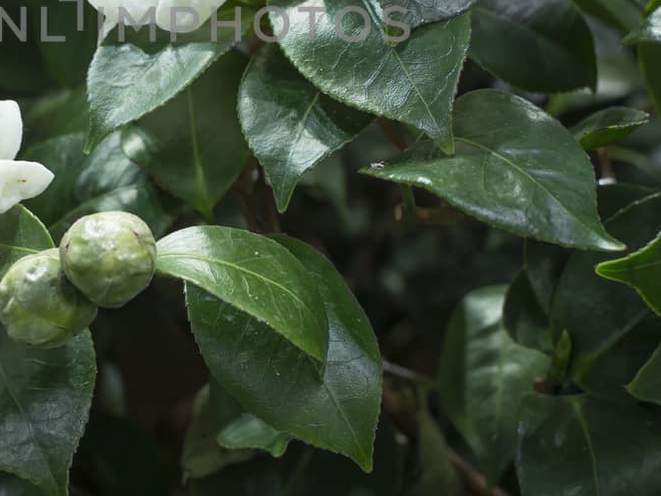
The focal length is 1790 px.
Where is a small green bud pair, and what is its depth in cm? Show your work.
Position in the image: (76, 278)
Edges: (4, 324), (149, 231)
Apparent size = sqrt((149 - 4)^2 + (324 - 231)^2) = 172 px
Physical size ≈ 2.8 cm
Distance = focal length * physical size / apparent size = 1790 * 2.8 / 172 = 29.1 cm
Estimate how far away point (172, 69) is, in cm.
32.2
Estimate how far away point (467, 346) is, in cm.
38.1
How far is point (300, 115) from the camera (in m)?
0.319
